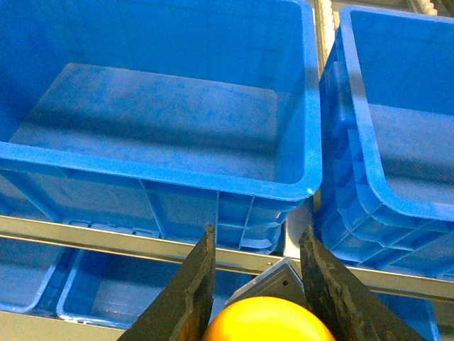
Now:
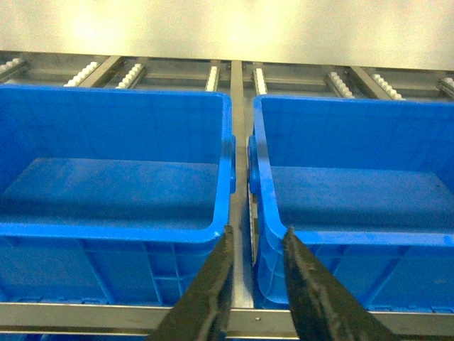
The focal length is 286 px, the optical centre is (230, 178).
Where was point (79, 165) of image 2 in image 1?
[117, 76]
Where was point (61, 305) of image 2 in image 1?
[112, 234]
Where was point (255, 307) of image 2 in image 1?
hidden
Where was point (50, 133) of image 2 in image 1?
[84, 33]
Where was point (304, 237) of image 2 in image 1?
[416, 209]
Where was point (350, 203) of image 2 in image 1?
[423, 154]
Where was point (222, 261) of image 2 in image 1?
on the gripper
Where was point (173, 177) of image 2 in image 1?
[223, 101]
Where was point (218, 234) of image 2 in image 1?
[312, 192]
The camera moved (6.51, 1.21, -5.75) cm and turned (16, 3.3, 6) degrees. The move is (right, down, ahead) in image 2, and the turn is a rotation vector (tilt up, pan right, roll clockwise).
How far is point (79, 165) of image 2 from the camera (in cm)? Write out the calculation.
Match in image 1: (117, 76)
Lens distortion: small
Corrected for the turn = (117, 76) rotated by (-16, -3.3, -6) degrees = (98, 171)
Shift in x = 98 - 79 = 19 px
Pixels from centre = 98 - 230 = -132 px
Depth = (focal length * move right - pixels from centre * move ahead) / shift = (286 * 6.51 - (-132) * (-5.75)) / 19 = (1861.86 - 759) / 19 = 1102.86 / 19 = 58.0 cm
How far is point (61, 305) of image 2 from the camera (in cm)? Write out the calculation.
Match in image 1: (112, 234)
Lens distortion: small
Corrected for the turn = (112, 234) rotated by (-16, -3.3, -6) degrees = (90, 342)
Shift in y = 342 - 305 = 37 px
Pixels from centre = 342 - 178 = 164 px
Depth = (focal length * move down - pixels from centre * move ahead) / shift = (286 * 1.21 - 164 * (-5.75)) / 37 = (346.06 - (-943)) / 37 = 1289.06 / 37 = 34.8 cm
